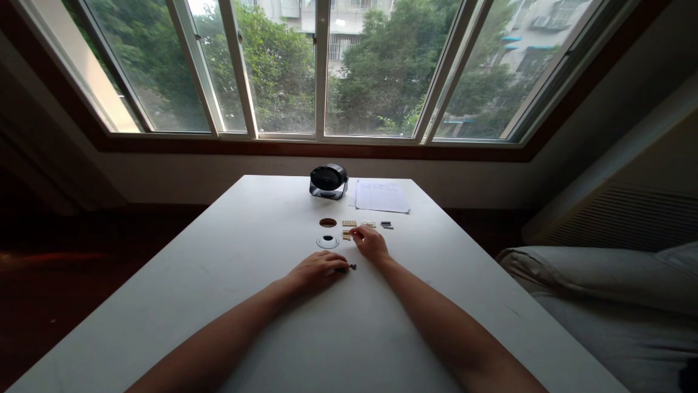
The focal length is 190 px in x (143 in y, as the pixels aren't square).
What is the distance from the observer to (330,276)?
0.45 meters

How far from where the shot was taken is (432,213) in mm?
781

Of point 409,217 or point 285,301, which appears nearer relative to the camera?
point 285,301

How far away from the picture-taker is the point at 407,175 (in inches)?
79.73

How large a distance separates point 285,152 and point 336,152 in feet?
1.36

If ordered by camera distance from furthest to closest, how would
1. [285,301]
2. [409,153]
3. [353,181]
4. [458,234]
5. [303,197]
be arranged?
[409,153]
[353,181]
[303,197]
[458,234]
[285,301]

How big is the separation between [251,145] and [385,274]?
4.686 ft

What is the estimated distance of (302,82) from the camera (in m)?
6.58

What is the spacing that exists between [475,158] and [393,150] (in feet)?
2.44

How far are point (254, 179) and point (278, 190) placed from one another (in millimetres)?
223

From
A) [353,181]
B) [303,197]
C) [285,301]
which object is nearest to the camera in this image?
[285,301]

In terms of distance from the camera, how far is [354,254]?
54.0cm

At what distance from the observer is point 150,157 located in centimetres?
129.5

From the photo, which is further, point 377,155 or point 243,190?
point 377,155

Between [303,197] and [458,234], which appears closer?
[458,234]

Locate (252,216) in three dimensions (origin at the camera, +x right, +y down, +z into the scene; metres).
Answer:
(-0.344, 0.094, 0.643)

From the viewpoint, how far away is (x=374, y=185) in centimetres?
96.2

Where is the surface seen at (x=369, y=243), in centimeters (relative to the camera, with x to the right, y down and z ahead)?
(5.0, 15.8, 50.5)

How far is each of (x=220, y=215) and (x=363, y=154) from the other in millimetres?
1297

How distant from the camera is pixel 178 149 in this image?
50.25 inches

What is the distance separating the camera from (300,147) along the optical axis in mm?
1425

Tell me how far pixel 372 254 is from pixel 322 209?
320mm

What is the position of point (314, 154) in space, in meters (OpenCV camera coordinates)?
(-0.290, -0.468, 1.527)
